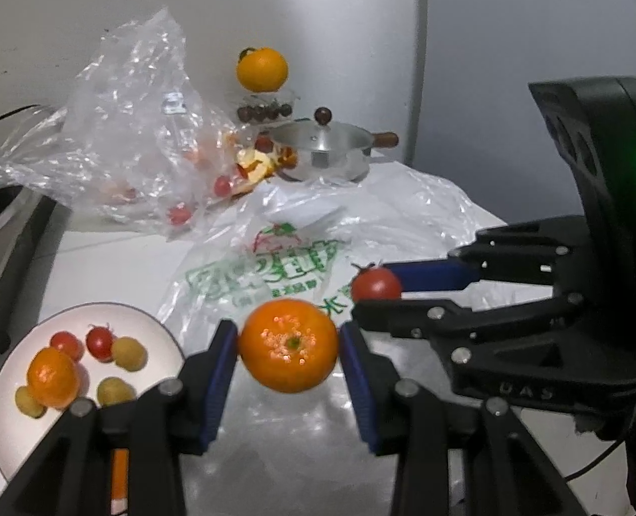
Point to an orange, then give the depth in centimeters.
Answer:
(261,69), 46.9 centimeters

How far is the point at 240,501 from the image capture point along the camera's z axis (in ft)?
0.436

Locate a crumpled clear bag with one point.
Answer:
(127, 139)

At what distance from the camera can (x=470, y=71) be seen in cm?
48.2

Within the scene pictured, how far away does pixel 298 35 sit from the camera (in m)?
0.576

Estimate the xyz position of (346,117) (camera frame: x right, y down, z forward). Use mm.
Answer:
(84, -380, 776)

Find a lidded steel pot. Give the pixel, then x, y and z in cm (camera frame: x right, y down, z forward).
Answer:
[324,154], at (1.1, -14.7, 42.0)

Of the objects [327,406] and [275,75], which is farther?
[275,75]

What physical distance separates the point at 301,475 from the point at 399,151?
97.9 cm

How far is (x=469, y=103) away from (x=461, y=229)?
0.399 meters

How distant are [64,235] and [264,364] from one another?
413 millimetres

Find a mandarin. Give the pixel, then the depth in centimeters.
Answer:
[52,377], 13.4 centimeters

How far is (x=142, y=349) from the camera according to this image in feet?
0.630

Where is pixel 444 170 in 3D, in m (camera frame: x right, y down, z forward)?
(0.295, -0.197, 0.646)

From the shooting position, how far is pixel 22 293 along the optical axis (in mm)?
232

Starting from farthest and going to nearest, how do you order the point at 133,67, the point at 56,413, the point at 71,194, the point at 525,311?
the point at 71,194
the point at 133,67
the point at 56,413
the point at 525,311

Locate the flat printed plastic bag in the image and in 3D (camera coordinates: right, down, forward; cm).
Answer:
(268, 276), at (-4.8, 1.8, 29.4)

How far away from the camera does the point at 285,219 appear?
0.276m

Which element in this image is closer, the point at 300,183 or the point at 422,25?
the point at 300,183

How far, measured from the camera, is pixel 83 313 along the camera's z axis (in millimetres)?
197

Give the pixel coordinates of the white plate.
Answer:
(11, 431)

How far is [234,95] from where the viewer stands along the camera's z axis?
586 mm

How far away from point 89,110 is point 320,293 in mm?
302
